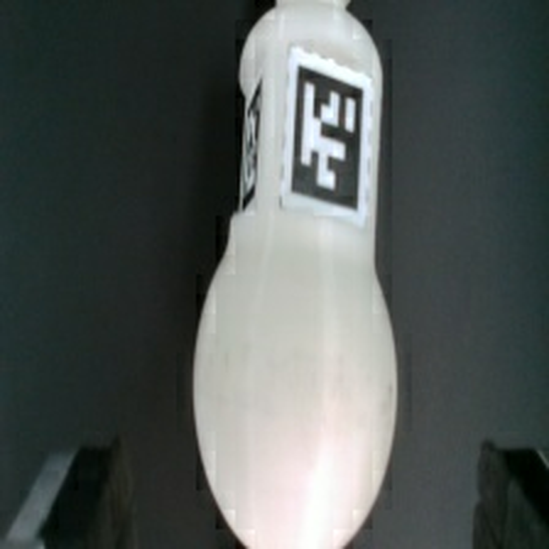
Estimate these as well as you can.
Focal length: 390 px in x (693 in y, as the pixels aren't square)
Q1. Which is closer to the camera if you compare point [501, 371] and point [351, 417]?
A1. I'd say point [351, 417].

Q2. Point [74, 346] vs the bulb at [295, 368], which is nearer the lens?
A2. Should be the bulb at [295, 368].

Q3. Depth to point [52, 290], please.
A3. The camera is 0.145 m from point [52, 290].

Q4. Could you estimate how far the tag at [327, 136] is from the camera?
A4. 0.106 m.

